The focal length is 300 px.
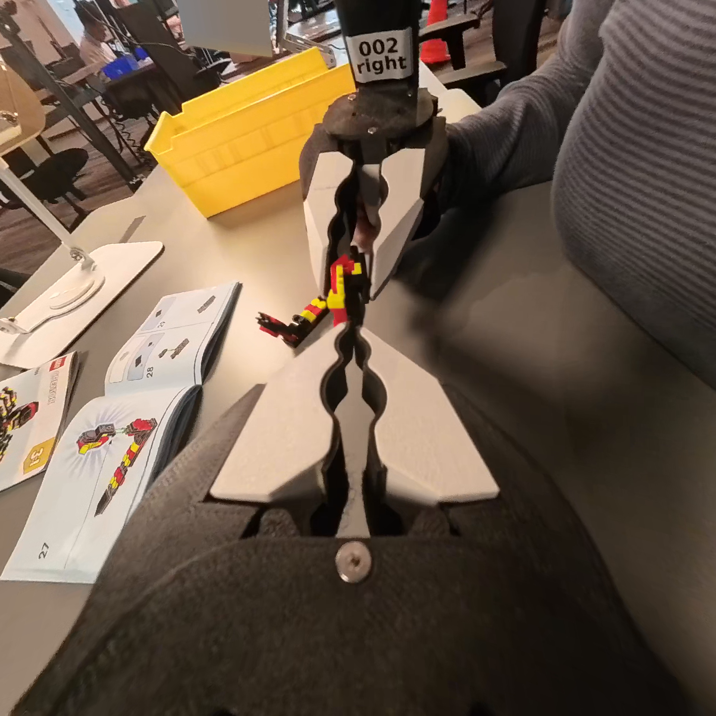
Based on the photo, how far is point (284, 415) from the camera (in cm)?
8.4

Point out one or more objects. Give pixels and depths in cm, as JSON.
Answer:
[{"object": "open instruction booklet", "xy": [128, 426], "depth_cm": 22.7}, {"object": "grey sleeve", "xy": [619, 194], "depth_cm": 16.8}, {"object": "yellow bin", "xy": [240, 147], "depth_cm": 39.9}, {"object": "leaflet", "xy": [31, 418], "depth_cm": 27.9}]

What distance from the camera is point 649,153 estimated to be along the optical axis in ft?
0.481

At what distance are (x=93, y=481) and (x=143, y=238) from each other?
41.3cm

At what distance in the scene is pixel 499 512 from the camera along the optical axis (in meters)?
0.062

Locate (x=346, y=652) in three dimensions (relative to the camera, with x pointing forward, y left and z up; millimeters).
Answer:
(41, 2, -40)

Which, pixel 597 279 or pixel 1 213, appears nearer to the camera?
pixel 597 279

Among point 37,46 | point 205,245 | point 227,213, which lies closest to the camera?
point 205,245

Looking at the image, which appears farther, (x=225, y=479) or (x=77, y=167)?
(x=77, y=167)

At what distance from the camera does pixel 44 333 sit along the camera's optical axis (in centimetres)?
36.7

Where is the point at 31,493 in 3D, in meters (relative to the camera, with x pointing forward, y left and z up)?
(0.234, 0.253, -0.105)

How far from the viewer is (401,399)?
90 millimetres

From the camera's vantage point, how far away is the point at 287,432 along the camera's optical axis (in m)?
0.079

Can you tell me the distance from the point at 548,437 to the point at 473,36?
428.8cm

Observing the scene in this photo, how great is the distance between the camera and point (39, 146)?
2.253 meters

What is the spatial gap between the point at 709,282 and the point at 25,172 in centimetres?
332.0

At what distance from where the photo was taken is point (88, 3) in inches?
110.99

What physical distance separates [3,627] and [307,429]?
264 millimetres
